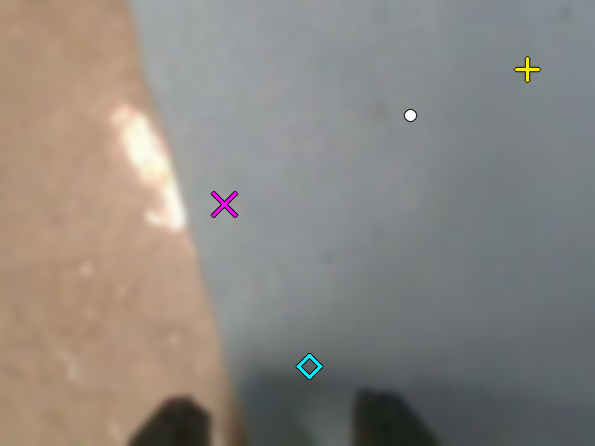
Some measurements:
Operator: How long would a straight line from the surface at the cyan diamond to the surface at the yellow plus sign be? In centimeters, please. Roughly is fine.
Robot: About 5cm.
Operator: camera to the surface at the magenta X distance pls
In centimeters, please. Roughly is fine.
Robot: About 10cm.
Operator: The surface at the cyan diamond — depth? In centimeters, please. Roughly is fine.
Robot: About 10cm.
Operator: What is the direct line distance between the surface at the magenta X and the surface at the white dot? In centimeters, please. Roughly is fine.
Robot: About 3cm.
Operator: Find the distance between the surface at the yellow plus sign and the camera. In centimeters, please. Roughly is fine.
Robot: About 9cm.
